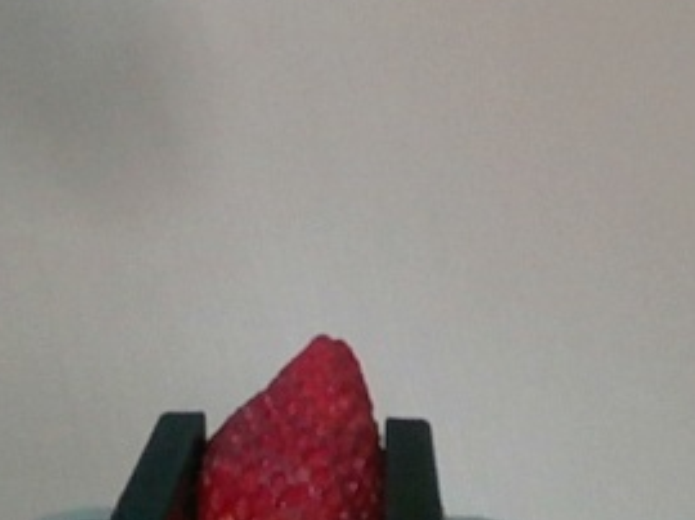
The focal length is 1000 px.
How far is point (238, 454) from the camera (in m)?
0.142
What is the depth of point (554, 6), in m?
0.299
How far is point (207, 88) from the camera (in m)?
0.278
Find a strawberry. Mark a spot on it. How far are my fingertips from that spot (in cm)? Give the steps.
Where the fingertips would meet: at (293, 514), depth ≈ 16.4 cm
Strawberry: at (292, 498), depth ≈ 13.4 cm
Forward = object depth - fingertip depth = 13.4 - 16.4 = -3.0 cm
Right of the fingertips ≈ 0.2 cm
Down from the fingertips ≈ -1.4 cm
Total distance = √(forward² + right² + down²) = √((-3.0)² + 0.2² + (-1.4)²) = 3.3 cm
